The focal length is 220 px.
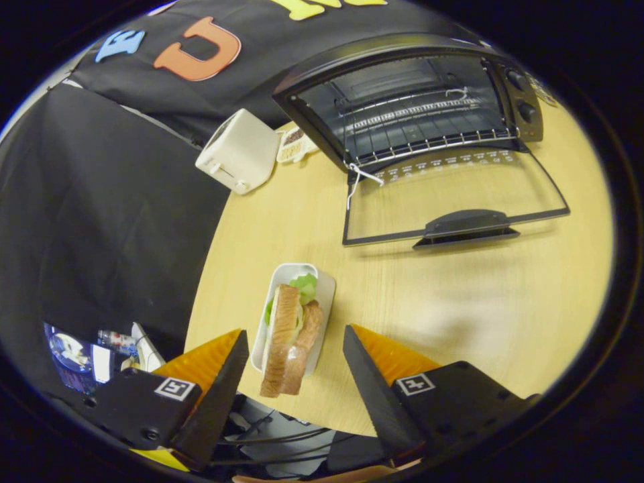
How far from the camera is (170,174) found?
2.186 feet

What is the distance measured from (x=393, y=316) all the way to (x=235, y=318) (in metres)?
0.267

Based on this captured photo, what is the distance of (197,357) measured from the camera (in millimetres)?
87

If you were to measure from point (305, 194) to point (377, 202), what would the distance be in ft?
0.490

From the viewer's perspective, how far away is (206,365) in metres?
0.081

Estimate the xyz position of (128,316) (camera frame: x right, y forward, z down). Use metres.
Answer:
(-0.848, 0.634, 0.379)

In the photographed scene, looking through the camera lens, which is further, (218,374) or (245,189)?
(245,189)

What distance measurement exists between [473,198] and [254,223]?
40.2 centimetres

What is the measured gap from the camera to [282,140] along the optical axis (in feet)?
1.653

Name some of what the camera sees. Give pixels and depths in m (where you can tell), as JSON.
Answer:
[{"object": "sandwich", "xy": [287, 339]}, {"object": "light wooden table", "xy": [463, 295], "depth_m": 0.177}, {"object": "small packet", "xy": [293, 141], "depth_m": 0.473}, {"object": "white boxy appliance", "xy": [239, 151], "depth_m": 0.382}, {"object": "wire rack", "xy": [430, 137]}, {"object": "small white tray", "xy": [325, 290], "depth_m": 0.245}]

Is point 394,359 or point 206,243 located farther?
point 206,243

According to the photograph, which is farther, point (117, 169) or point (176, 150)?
point (176, 150)

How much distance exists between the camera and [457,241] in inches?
7.81

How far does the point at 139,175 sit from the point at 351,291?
0.852 m

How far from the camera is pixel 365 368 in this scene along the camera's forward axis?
93 mm

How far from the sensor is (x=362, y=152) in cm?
29.4

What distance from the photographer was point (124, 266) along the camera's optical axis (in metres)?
0.612

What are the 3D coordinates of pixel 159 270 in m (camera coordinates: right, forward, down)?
(-0.677, 0.735, 0.136)
